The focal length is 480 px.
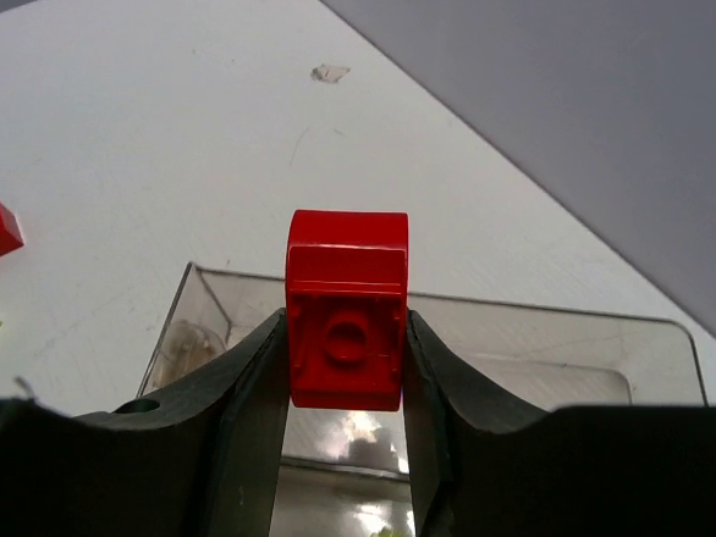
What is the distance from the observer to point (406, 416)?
4.90 inches

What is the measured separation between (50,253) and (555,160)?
1.076 ft

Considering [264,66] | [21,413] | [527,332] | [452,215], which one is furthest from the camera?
[264,66]

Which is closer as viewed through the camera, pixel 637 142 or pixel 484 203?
pixel 637 142

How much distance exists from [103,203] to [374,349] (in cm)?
27.8

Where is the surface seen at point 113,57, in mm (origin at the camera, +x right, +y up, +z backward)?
(-213, 183, -416)

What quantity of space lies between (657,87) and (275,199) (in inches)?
8.92

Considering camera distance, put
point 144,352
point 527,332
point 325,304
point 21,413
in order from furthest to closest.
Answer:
point 144,352 > point 527,332 > point 325,304 > point 21,413

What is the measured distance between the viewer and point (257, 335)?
0.120m

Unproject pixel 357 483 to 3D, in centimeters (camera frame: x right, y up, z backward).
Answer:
(0.0, -10.3, -22.8)

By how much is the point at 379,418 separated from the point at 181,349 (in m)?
0.104

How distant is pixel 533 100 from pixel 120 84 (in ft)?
1.072

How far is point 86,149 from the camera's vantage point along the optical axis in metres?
0.359

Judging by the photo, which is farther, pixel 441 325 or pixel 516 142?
pixel 516 142

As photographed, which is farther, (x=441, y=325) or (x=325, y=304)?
(x=441, y=325)

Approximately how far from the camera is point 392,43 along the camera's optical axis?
1.249ft

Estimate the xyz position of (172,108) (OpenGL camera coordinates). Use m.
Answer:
(-0.146, 0.127, -0.379)

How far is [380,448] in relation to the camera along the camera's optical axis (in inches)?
9.39

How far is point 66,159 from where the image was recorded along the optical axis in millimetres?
355

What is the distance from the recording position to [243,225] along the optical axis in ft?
1.036

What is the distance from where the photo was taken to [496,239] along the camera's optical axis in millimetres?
301

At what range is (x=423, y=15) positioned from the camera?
1.088 ft

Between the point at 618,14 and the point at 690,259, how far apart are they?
0.131 metres
